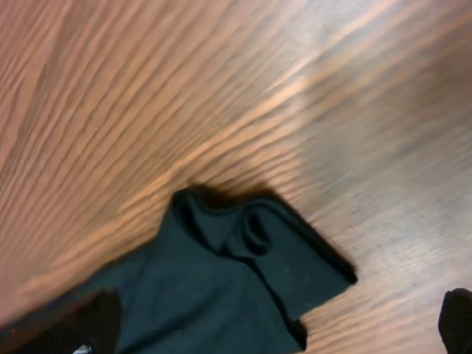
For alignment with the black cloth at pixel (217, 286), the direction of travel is left.
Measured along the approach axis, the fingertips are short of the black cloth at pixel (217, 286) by 15.1 centimeters.
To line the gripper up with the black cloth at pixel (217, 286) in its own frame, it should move 5.3 centimeters to the left and 12.8 centimeters down.
